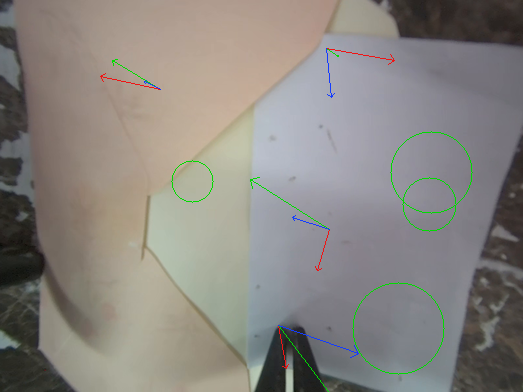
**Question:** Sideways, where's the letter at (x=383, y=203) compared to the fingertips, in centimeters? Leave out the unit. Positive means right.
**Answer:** 3.6

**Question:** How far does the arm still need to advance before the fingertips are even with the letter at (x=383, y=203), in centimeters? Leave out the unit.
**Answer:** 0.8

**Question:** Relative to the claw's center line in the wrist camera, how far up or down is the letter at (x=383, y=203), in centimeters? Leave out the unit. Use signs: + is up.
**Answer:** 4.9

